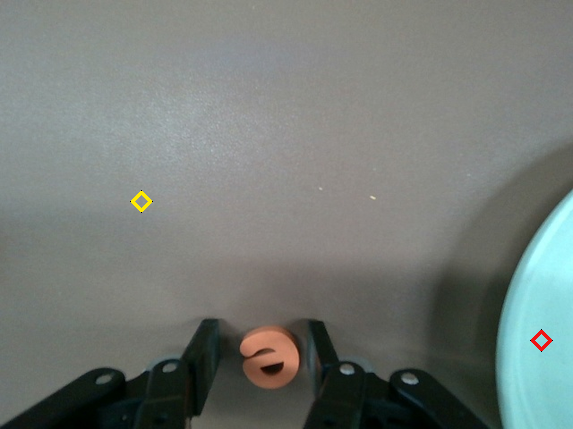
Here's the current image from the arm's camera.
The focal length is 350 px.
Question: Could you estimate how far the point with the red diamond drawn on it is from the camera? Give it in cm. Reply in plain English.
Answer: The range from the camera to the point with the red diamond drawn on it is 14.2cm.

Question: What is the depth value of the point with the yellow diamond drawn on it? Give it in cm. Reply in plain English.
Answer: The z-distance from the camera to the point with the yellow diamond drawn on it is 15.7cm.

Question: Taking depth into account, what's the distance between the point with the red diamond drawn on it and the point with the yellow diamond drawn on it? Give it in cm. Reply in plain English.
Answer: Measured in 3D, the distance from the point with the red diamond drawn on it to the point with the yellow diamond drawn on it is 18.2cm.

